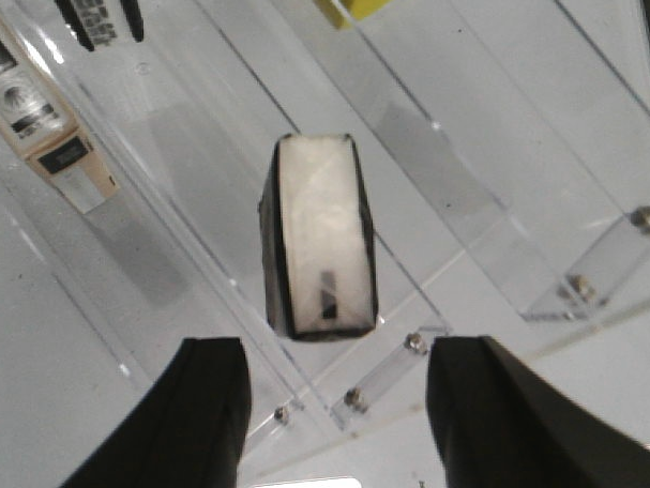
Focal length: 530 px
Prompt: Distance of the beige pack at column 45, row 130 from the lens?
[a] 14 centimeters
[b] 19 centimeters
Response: [b] 19 centimeters

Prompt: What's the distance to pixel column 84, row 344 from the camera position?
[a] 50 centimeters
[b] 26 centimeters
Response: [b] 26 centimeters

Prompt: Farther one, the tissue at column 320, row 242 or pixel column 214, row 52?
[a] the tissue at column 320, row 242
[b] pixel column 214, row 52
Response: [b] pixel column 214, row 52

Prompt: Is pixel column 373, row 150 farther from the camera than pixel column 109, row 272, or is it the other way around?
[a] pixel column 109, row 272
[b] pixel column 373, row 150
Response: [b] pixel column 373, row 150

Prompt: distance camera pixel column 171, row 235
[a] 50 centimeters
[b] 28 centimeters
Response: [b] 28 centimeters

